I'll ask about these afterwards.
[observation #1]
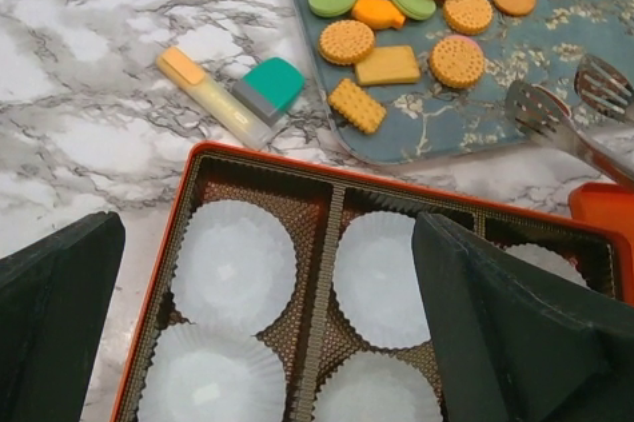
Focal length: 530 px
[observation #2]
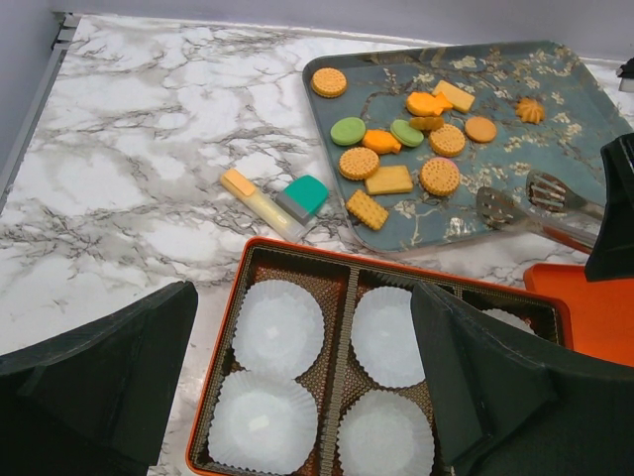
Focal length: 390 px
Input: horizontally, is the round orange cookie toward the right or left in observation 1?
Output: right
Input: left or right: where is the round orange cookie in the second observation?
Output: right
